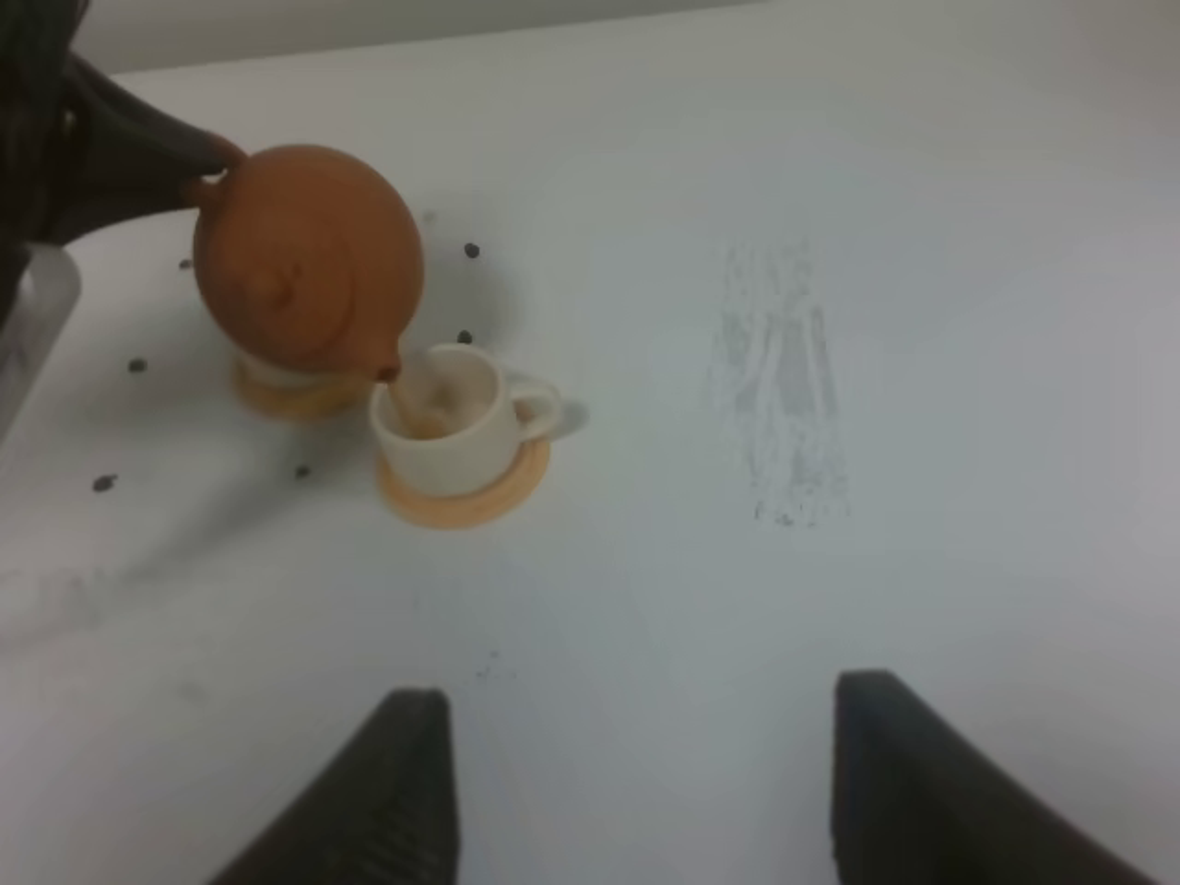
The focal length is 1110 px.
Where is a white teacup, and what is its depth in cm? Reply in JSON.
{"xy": [461, 461], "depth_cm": 43.1}
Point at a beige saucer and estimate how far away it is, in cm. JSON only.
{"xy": [321, 401], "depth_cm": 49.8}
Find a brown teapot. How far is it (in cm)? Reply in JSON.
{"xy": [305, 240], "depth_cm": 36.0}
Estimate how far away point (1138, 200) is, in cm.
52.1
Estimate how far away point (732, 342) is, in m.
0.494
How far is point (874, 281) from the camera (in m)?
0.508
